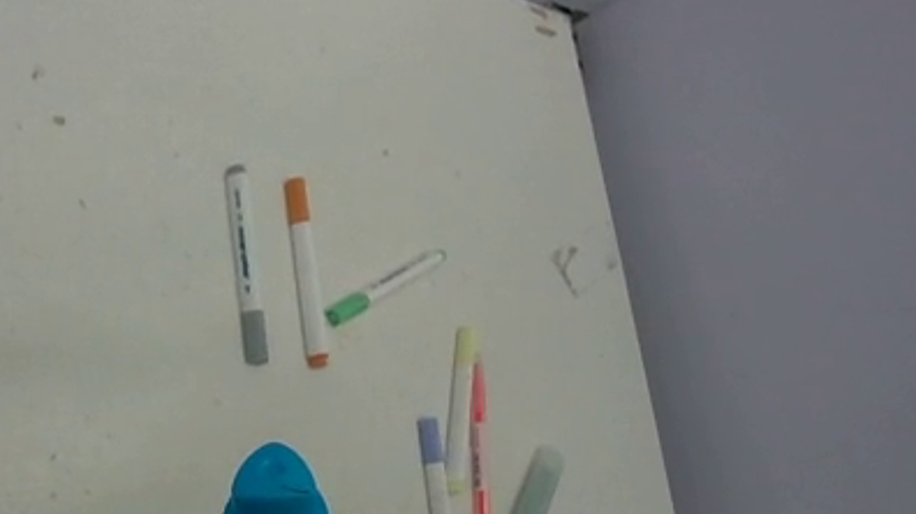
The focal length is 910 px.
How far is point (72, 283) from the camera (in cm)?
46.7
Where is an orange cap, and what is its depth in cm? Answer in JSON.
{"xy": [297, 197], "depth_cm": 57.7}
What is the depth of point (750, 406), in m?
0.80
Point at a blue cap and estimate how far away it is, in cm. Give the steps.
Location: (276, 505)
Edges: (232, 492), (318, 492)
Size in pixels = 318 − 232 = 86 px
True size ≈ 1.1 cm
Distance from the camera = focal length × true size ÷ size in pixels = 910 × 1.1 ÷ 86 = 11.6 cm
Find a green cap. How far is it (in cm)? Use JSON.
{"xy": [359, 302], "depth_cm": 59.3}
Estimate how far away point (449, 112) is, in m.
0.71
